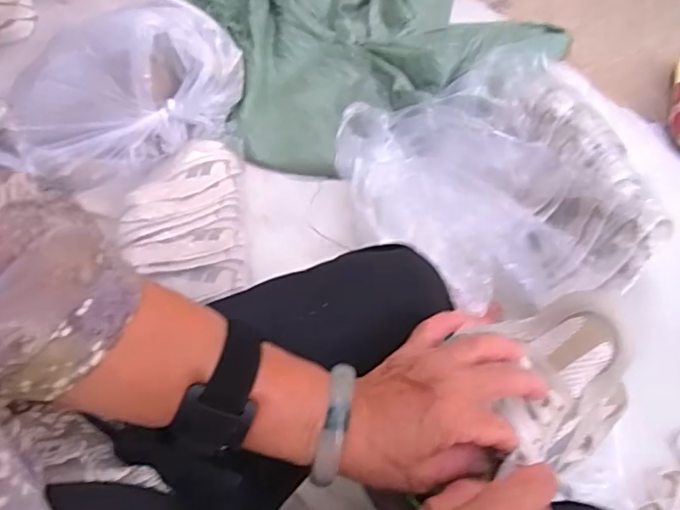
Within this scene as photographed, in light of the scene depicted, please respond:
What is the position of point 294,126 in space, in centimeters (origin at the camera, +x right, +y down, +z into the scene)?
(-8.0, -23.0, 102.3)

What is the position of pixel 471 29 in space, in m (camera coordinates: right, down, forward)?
(0.249, -0.425, 1.054)

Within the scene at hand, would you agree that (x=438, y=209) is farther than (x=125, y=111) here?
No

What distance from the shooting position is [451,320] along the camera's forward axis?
0.375m

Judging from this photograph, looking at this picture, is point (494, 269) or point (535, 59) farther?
point (535, 59)

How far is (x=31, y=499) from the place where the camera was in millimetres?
200

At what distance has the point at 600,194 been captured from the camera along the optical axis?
2.395 feet

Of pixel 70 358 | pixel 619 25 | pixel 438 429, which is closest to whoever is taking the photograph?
pixel 70 358

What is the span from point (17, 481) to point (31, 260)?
0.303 feet

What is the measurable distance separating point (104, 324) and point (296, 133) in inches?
31.34

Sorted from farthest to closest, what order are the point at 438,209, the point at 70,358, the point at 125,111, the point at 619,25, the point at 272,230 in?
the point at 619,25
the point at 272,230
the point at 125,111
the point at 438,209
the point at 70,358

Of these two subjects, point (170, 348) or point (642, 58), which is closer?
point (170, 348)

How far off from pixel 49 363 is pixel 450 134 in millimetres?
685

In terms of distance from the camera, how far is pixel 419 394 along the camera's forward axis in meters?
0.307

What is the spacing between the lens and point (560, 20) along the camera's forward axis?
3.652 feet

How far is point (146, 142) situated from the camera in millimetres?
891

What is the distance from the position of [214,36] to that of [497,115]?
47.4cm

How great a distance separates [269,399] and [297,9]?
1.016 m

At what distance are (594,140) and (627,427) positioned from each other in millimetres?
385

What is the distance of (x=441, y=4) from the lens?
3.555 ft

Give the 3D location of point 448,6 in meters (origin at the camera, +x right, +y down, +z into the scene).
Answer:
(0.210, -0.478, 1.079)

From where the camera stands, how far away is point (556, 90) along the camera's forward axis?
830 millimetres

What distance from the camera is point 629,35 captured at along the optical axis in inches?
42.32
